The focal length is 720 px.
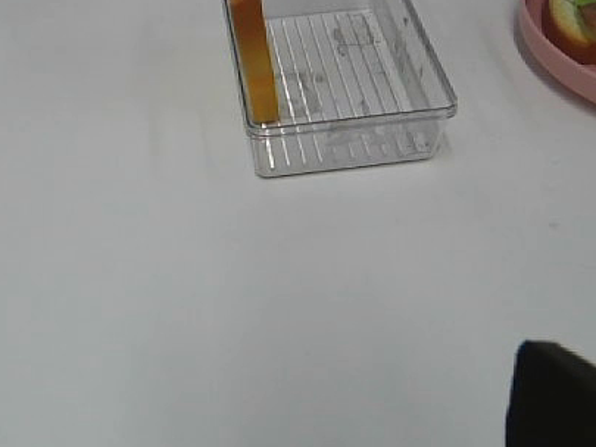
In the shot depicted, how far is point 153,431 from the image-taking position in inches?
14.59

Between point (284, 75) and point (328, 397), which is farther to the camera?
point (284, 75)

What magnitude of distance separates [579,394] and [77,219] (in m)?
0.396

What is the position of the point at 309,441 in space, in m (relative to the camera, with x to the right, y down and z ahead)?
(0.006, 0.110, 0.371)

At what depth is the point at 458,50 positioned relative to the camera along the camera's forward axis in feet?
1.882

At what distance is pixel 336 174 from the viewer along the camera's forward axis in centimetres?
48.9

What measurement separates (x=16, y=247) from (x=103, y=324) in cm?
8.3

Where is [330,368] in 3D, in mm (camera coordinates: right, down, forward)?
(17, 78, 397)

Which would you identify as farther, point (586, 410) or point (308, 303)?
point (308, 303)

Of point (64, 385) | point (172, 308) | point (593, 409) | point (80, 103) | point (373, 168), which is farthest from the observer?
point (80, 103)

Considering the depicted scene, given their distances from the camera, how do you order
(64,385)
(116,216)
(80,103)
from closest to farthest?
1. (64,385)
2. (116,216)
3. (80,103)

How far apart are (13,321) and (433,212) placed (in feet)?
0.865

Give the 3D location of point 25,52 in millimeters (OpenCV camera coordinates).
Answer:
(-216, -136, 561)

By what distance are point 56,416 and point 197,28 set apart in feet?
1.110

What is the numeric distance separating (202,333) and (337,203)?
0.416ft

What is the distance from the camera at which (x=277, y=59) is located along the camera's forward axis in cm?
56.3

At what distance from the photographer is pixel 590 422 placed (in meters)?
0.101

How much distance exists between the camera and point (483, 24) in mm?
596

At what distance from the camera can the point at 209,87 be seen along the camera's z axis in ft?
1.775

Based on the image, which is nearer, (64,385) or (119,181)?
(64,385)

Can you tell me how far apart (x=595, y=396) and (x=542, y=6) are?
542 millimetres

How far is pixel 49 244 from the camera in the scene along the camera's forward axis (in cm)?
44.3

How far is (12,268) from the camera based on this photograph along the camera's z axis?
1.413 ft
